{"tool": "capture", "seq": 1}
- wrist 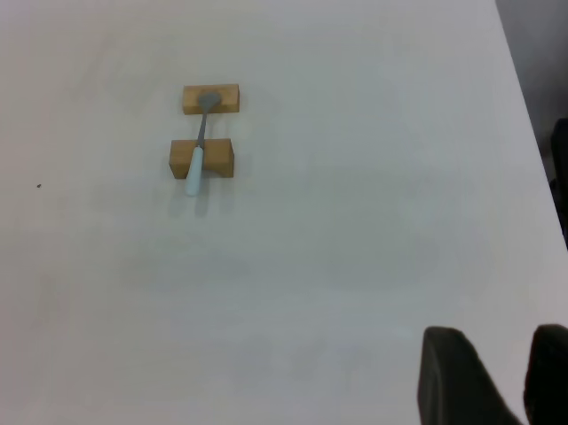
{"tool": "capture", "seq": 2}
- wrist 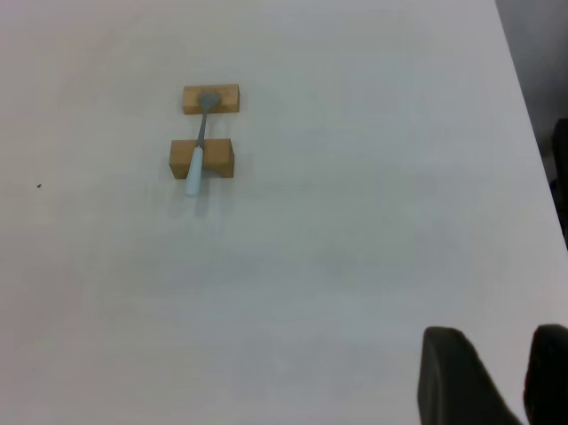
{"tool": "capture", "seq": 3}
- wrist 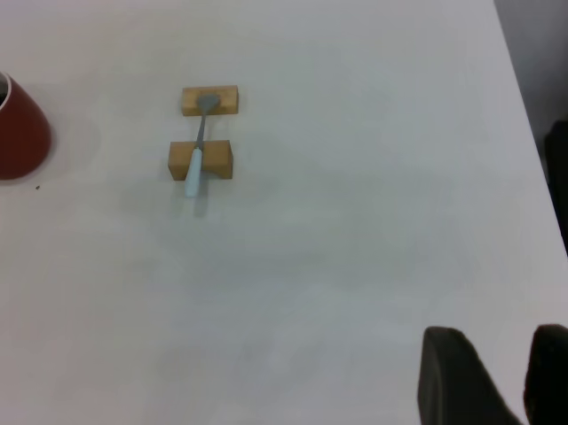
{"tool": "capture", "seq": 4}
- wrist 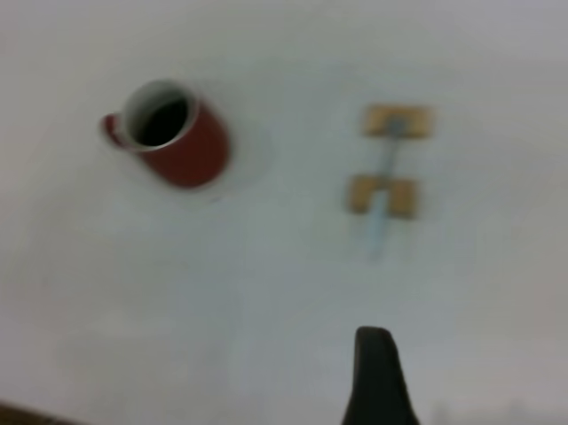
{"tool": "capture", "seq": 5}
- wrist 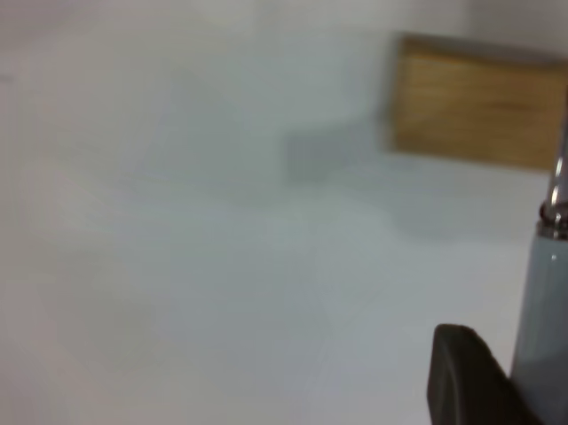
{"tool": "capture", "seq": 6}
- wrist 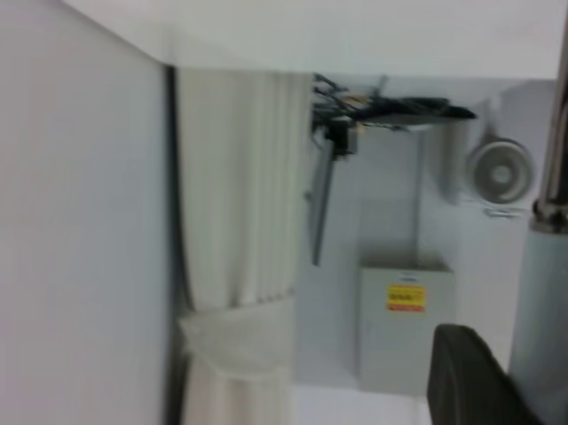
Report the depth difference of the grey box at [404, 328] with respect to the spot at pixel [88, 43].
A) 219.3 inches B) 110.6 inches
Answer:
B
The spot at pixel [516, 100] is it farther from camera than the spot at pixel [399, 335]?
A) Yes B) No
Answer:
B
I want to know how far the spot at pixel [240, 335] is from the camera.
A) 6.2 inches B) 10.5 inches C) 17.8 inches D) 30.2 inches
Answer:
D
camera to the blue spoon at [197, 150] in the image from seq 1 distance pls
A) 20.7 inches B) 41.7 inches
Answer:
A
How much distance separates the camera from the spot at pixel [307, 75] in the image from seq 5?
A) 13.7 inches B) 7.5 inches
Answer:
B
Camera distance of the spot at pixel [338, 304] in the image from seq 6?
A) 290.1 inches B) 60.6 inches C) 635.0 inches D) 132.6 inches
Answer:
D
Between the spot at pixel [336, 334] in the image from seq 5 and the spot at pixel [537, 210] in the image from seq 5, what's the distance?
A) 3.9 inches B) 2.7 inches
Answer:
A
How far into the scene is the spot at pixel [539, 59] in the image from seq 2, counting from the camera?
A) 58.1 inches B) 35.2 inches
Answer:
B
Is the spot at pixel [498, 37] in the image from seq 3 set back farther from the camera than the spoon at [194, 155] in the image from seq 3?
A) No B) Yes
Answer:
B
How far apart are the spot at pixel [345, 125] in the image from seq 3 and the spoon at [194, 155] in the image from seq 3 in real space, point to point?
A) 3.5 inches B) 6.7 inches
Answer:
B
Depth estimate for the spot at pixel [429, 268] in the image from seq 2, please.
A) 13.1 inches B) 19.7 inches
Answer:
B
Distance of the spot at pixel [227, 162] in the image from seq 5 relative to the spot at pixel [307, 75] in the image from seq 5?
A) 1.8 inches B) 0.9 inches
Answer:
A
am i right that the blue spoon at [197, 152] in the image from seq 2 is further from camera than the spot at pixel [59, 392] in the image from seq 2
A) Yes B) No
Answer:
A
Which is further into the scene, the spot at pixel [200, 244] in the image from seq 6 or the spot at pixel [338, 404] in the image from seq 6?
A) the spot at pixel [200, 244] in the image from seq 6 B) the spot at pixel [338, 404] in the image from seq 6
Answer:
B
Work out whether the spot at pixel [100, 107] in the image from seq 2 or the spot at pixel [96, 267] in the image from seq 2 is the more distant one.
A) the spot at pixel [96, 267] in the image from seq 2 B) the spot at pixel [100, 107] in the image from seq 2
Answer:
B
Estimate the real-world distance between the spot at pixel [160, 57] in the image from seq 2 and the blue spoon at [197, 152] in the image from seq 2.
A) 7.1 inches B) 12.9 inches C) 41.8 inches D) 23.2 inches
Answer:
A
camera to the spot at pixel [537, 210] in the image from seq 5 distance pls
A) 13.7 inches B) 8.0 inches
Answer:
B
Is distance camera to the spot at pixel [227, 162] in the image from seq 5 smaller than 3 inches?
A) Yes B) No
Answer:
B
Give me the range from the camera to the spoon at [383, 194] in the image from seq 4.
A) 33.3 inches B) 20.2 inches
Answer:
B
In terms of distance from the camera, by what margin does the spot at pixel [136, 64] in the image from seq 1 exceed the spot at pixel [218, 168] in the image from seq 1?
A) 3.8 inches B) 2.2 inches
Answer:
A
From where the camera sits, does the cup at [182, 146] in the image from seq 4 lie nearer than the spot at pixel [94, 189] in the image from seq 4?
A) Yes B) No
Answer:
A
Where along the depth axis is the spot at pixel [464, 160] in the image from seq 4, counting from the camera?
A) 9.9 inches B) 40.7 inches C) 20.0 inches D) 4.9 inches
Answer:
C
